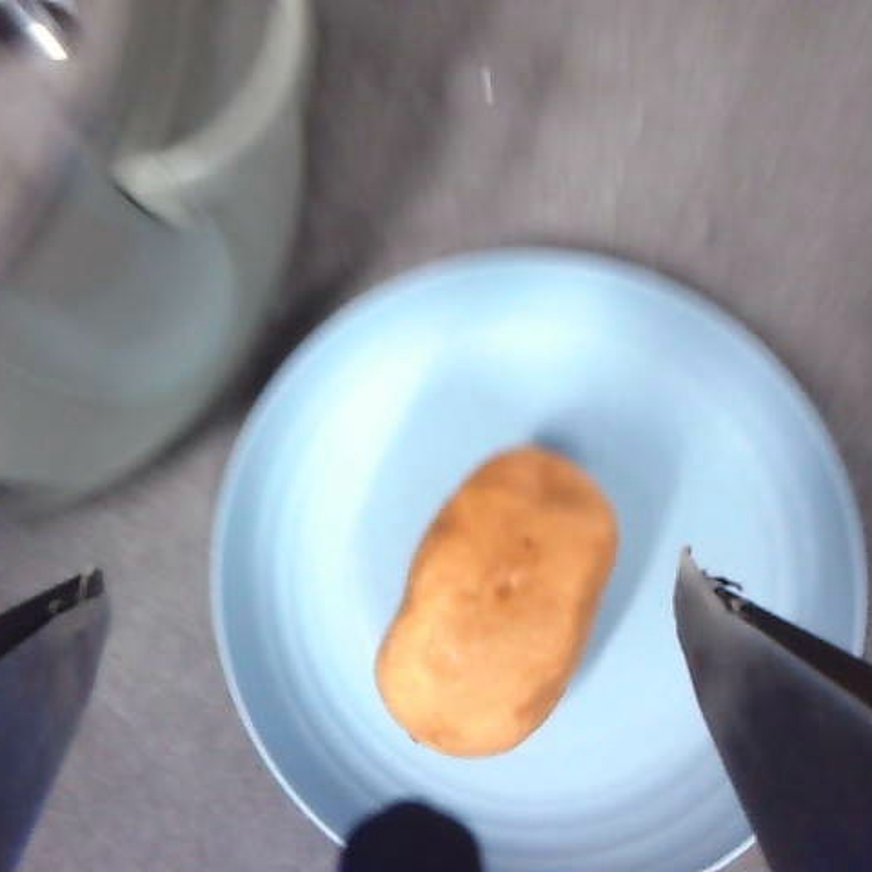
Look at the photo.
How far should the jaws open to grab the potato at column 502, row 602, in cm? 5.4 centimetres
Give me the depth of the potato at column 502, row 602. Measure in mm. 228 millimetres
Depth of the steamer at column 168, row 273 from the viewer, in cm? 22.6 centimetres
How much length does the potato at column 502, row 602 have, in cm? 9.4 centimetres
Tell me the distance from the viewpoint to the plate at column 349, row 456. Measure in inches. 11.5 inches
